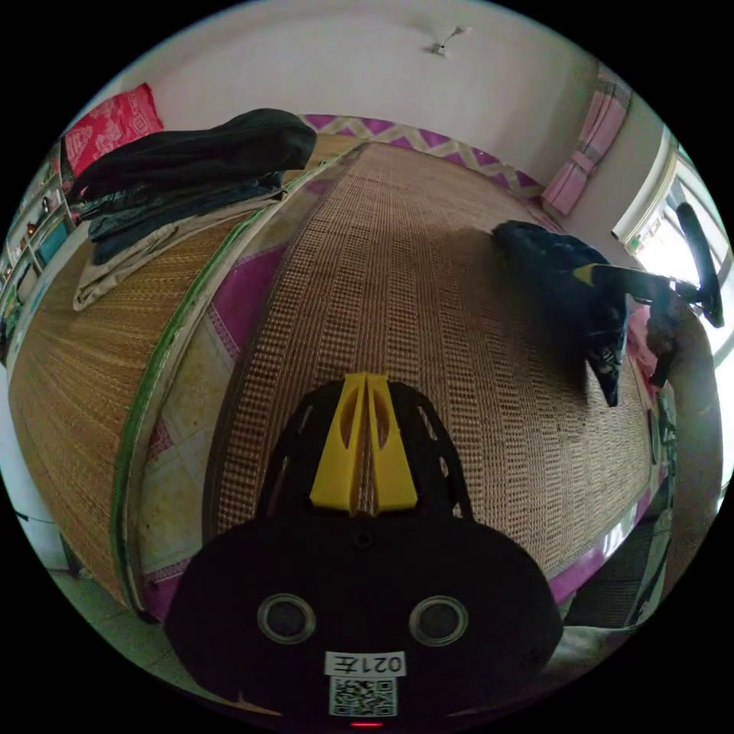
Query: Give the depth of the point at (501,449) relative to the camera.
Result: 17.9 cm.
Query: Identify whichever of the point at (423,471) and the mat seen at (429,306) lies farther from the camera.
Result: The mat seen at (429,306).
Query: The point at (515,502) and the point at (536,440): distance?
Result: 7.3 cm.
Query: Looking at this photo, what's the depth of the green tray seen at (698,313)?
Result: I can't find the green tray in this picture.
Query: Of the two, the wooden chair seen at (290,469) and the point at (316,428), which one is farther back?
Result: There isn't a wooden chair in this view.
